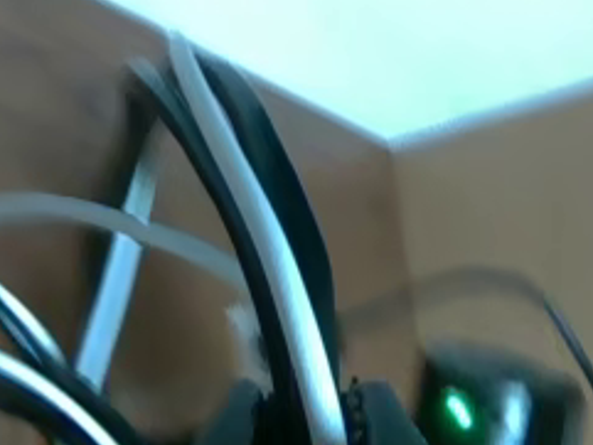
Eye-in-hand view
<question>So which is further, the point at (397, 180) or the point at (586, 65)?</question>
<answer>The point at (397, 180) lies farther out.</answer>
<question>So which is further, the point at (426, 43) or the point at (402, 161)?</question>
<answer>The point at (402, 161) lies farther out.</answer>
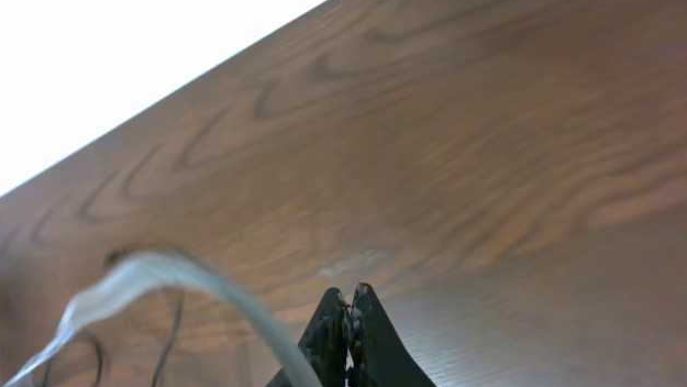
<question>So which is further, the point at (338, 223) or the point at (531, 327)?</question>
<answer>The point at (338, 223) lies farther out.</answer>
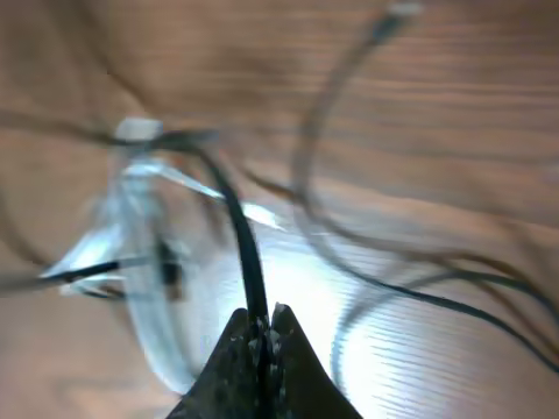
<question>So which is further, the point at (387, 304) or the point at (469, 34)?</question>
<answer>The point at (387, 304) lies farther out.</answer>
